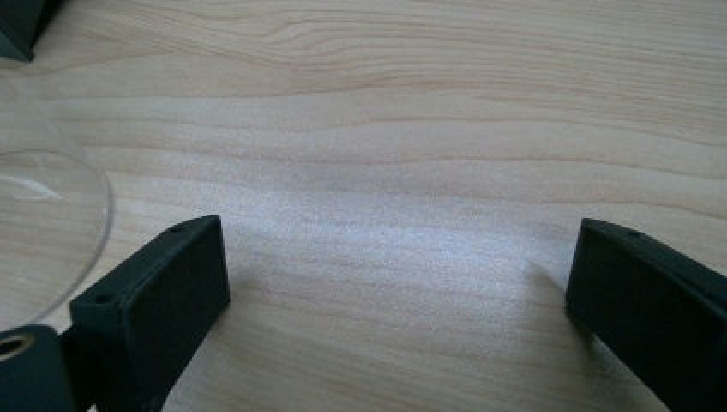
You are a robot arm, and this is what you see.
pixel <504, 256> → pixel <276, 148> length (cm) = 7.6
camera range to pixel <576, 57> (cm) = 13.7
farther object (pixel <552, 38> | pixel <276, 148>) = pixel <552, 38>
viewer distance to pixel <311, 112> (cm) = 12.6
Distance (pixel <91, 297>, pixel <576, 57>) (cm) = 16.1
spatial distance pixel <311, 112> to pixel <249, 151> (cm) = 2.5
pixel <249, 151> observed depth (cm) = 11.8
camera-to-pixel <504, 256> distance (cm) = 10.2
